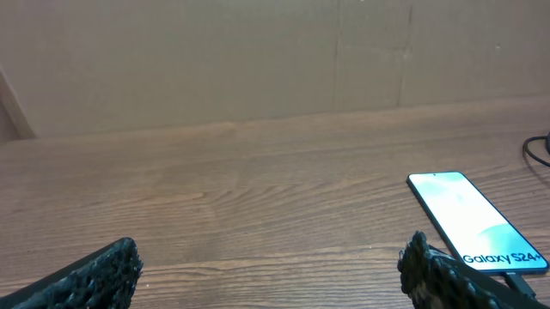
How far does the camera sit from point (92, 188)?
[A] 76.0 cm
[B] 43.7 cm
[C] 229.9 cm
[D] 132.2 cm
[B] 43.7 cm

How far does the camera sit from point (238, 262)?
[A] 29.5 cm
[B] 87.4 cm
[C] 50.7 cm
[A] 29.5 cm

How far does the camera sit from point (207, 145)?
[A] 31.0 cm
[B] 53.2 cm
[B] 53.2 cm

How far does the camera sit from point (354, 88)?
[A] 40.7 cm
[B] 60.8 cm
[C] 90.7 cm
[B] 60.8 cm

How far does the camera sit from point (80, 45)?
[A] 99.5 cm
[B] 29.3 cm
[C] 54.0 cm
[C] 54.0 cm

How far does the camera sit from point (495, 176)?
[A] 72.0 cm
[B] 38.7 cm
[B] 38.7 cm

